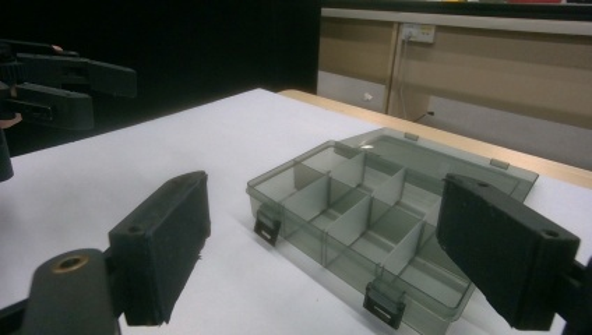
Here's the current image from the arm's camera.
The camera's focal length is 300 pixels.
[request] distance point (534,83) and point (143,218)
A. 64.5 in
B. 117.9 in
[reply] A. 64.5 in
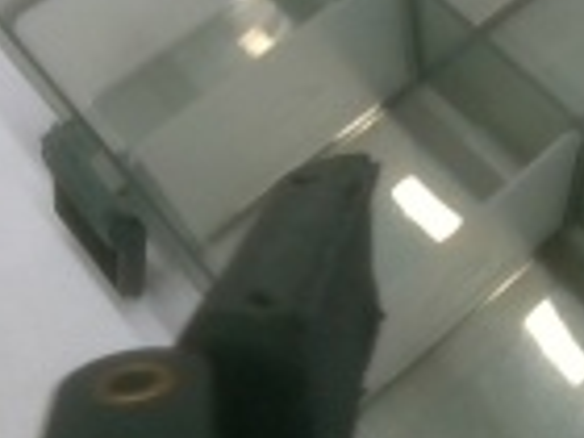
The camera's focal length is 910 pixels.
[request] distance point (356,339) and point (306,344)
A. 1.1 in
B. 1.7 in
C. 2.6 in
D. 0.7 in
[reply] D. 0.7 in
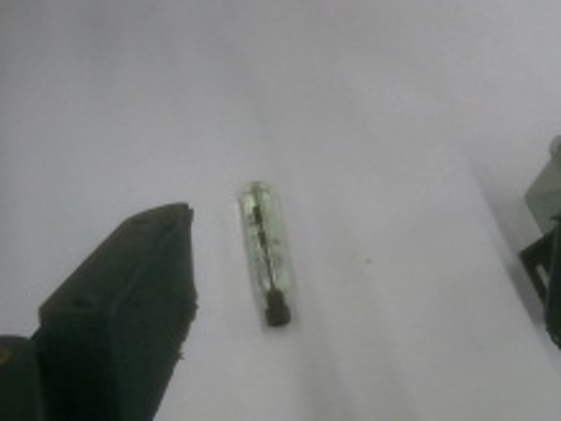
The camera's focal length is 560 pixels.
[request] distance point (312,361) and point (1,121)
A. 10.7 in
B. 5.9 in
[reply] B. 5.9 in
